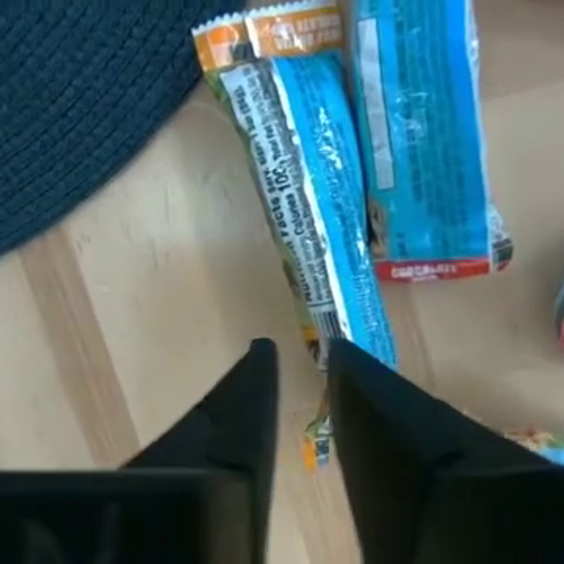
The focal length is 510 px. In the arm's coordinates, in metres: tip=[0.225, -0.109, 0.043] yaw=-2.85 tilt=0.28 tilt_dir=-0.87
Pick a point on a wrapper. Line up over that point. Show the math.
Wrapper: pixel (439, 234)
Where the gripper would land: (314, 336)
Error right in the image ≈ 0.034 m
Error up in the image ≈ 0.029 m
Image right, in the arm's axes = (cos(yaw), sin(yaw)) = (cos(-2.85), sin(-2.85)) = (-0.958, -0.287)
Image up, in the arm's axes = (-sin(yaw), cos(yaw)) = (0.287, -0.958)
Move = error right · image right + error up · image up = 0.034 · (-0.958, -0.287) + 0.029 · (0.287, -0.958) = (-0.024, -0.038) m
Goal = tip + move = (0.225, -0.109) + (-0.024, -0.038) = (0.201, -0.147) m
Distance to move = √((-0.024)² + (-0.038)²) = 0.045 m
Lined up already (within 0.02 m)? 0.045 ≥ 0.02, so no
